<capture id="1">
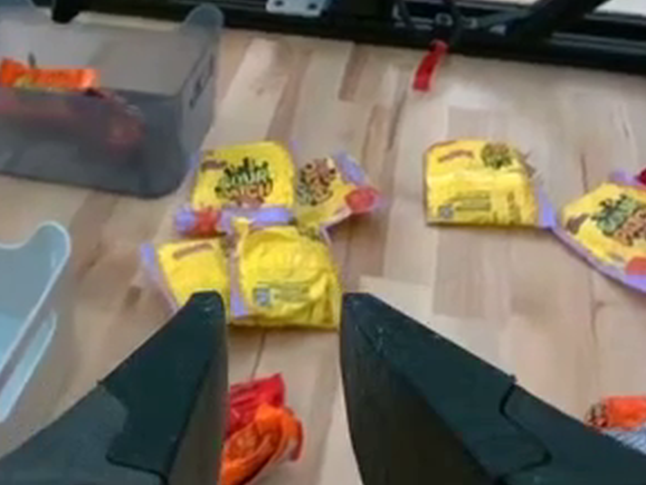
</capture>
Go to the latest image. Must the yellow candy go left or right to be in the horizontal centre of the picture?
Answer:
left
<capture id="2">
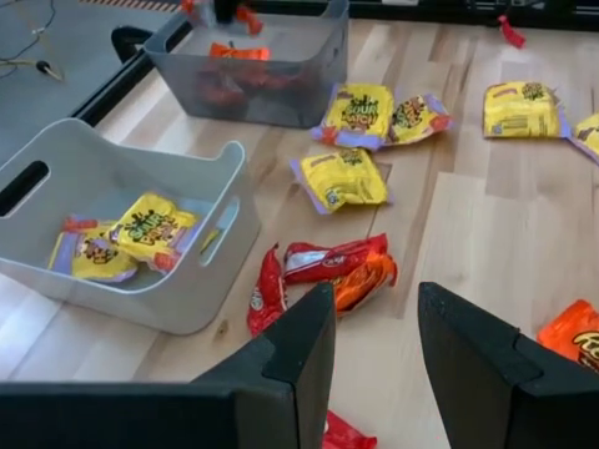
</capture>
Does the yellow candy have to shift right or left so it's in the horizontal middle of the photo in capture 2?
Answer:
left
